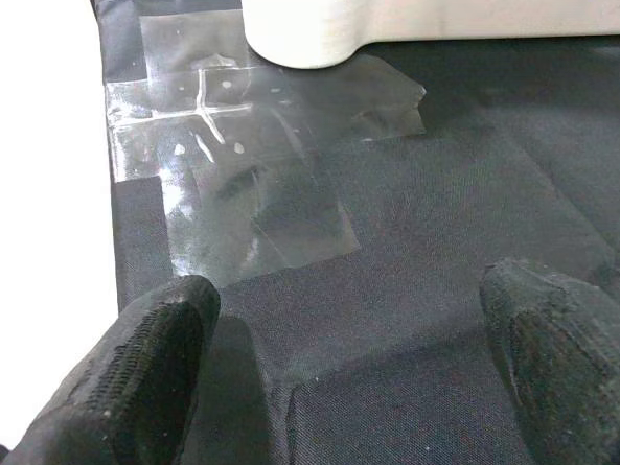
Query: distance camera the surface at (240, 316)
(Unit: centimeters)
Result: Approximately 11.4 centimeters
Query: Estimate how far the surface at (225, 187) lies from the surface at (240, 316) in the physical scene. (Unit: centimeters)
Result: Approximately 4.6 centimeters
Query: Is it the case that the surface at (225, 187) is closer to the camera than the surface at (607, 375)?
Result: Nope
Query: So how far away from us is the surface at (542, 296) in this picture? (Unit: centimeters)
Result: Approximately 7.5 centimeters
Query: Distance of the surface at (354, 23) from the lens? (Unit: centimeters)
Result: Approximately 17.0 centimeters
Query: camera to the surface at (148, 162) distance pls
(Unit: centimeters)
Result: Approximately 14.4 centimeters
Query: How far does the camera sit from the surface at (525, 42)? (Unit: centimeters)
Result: Approximately 19.9 centimeters
